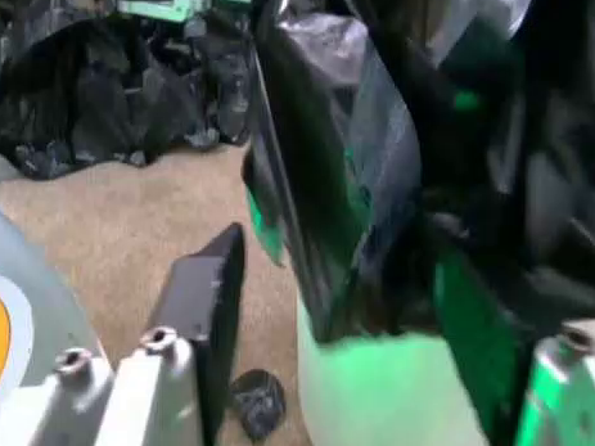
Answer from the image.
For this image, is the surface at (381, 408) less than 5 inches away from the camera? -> No.
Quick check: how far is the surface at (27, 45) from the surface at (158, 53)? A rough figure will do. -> 9 inches.
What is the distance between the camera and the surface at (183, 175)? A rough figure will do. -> 29 inches.
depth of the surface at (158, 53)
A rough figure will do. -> 32 inches.
